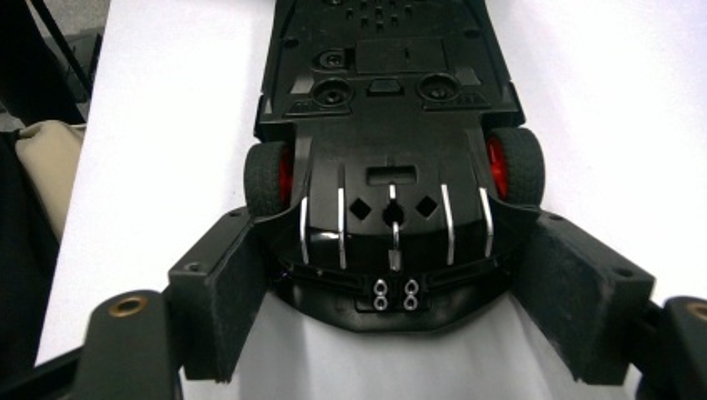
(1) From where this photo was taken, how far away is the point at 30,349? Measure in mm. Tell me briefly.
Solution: 171 millimetres.
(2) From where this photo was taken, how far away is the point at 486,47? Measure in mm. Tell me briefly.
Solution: 89 millimetres.
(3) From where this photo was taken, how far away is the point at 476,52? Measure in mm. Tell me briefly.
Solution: 89 millimetres.
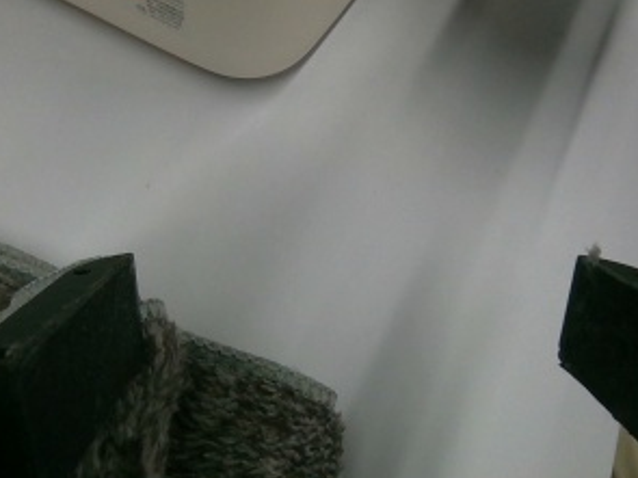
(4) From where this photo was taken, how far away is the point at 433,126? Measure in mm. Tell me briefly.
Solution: 198 millimetres.
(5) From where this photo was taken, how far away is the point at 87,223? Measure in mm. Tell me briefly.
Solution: 164 millimetres.
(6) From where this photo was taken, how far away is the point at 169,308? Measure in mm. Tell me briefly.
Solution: 156 millimetres.
